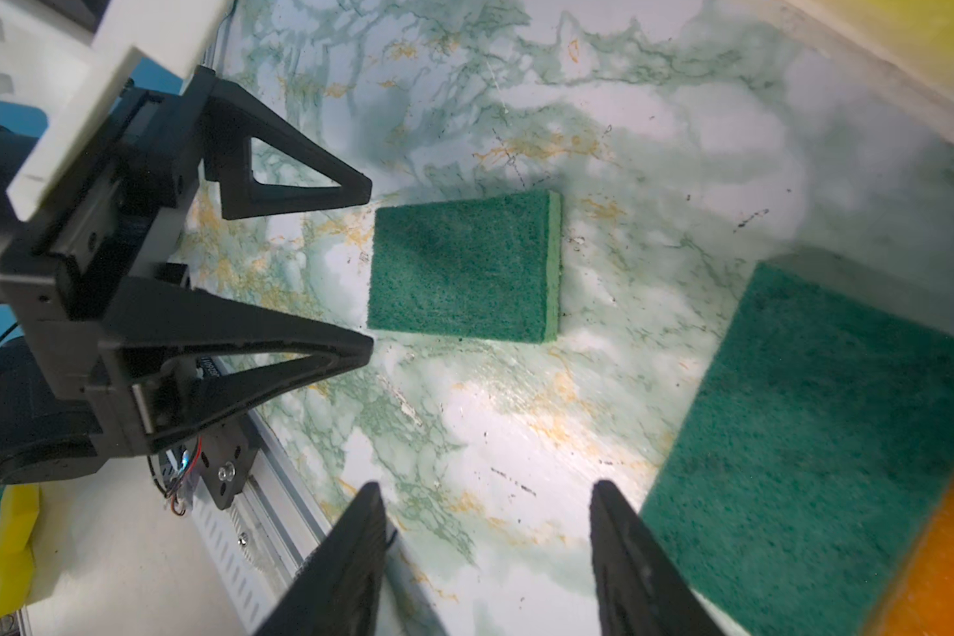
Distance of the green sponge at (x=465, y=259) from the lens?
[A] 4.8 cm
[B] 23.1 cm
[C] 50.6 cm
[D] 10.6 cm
[B]
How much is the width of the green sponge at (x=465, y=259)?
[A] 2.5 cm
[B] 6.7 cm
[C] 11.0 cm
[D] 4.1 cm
[B]
